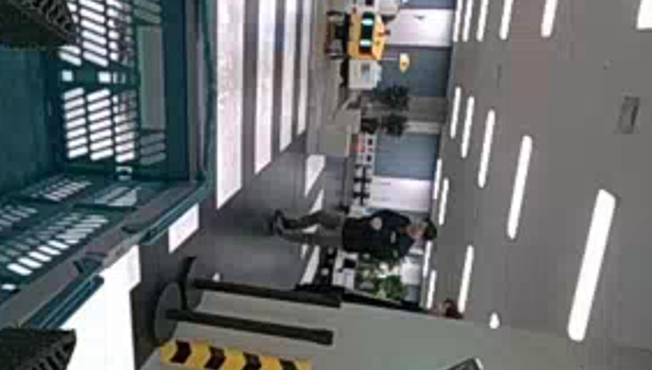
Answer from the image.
Prompt: I need to know which is nearer the camera, the spot at pixel (x=306, y=91) or the spot at pixel (x=495, y=179).
Response: the spot at pixel (x=306, y=91)

Prompt: The spot at pixel (x=306, y=91) from the spot at pixel (x=528, y=209), distance?
Response: about 290 centimetres

Prompt: From the camera, how far is the spot at pixel (x=394, y=359)?
Response: about 268 centimetres

